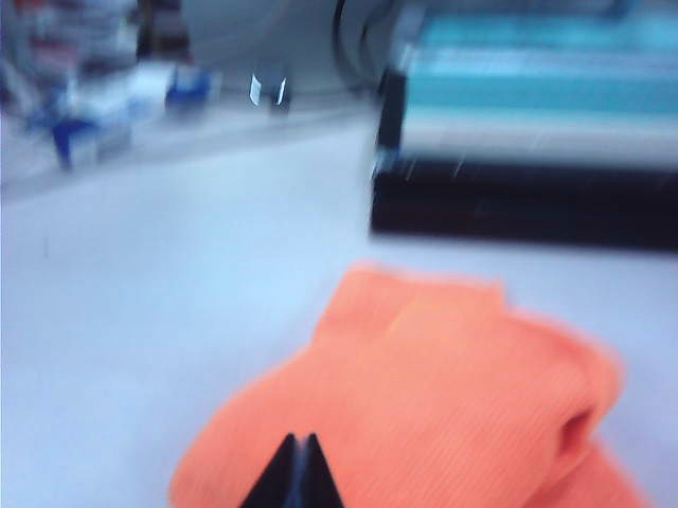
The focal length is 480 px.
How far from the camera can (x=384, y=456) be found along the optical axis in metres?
0.162

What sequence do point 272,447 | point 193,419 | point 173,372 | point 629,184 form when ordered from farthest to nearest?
point 629,184 → point 173,372 → point 193,419 → point 272,447

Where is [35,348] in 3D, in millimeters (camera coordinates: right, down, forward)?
(-171, 53, 267)

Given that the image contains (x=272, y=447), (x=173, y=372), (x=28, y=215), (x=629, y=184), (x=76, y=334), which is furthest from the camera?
(x=28, y=215)

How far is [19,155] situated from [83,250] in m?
0.198

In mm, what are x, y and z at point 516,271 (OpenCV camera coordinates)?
(111, 12, 313)

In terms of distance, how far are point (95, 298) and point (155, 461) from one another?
5.01 inches

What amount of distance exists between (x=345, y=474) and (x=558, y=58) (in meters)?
0.305

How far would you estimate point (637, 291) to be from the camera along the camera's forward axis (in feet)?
0.974

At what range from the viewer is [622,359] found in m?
0.255

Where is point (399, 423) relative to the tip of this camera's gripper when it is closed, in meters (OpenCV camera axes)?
(0.028, 0.023, 0.075)

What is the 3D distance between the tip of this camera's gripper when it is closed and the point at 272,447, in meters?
0.082

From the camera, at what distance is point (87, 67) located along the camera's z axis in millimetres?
602

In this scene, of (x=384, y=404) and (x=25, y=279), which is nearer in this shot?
(x=384, y=404)

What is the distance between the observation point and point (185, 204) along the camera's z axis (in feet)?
1.260

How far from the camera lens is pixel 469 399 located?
17.9cm

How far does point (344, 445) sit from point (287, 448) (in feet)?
0.278

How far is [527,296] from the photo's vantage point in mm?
294

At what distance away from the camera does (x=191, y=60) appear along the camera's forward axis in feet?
1.828

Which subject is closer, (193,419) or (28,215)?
(193,419)

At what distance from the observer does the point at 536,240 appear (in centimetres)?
32.8

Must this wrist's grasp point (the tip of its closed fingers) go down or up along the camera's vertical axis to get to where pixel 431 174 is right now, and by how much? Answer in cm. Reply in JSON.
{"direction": "up", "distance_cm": 9.0}

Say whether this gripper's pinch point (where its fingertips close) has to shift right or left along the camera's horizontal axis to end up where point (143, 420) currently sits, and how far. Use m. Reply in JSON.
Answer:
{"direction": "left", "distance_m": 0.087}

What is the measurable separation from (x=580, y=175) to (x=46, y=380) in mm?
337

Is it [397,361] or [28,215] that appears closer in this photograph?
[397,361]

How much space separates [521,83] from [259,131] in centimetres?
27.2

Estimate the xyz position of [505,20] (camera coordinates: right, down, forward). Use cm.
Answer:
(13.8, -19.9, 41.6)
